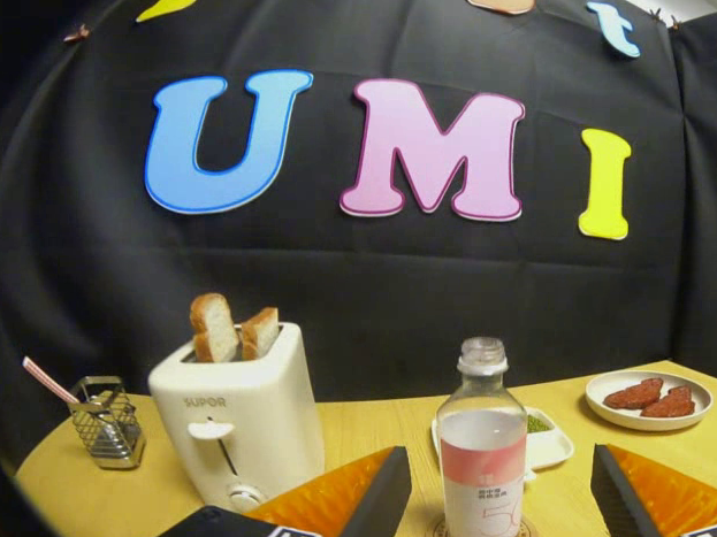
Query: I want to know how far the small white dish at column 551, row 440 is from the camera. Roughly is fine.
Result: About 362mm
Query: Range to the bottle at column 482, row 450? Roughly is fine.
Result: About 196mm
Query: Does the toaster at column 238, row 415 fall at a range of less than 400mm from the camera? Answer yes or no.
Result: Yes
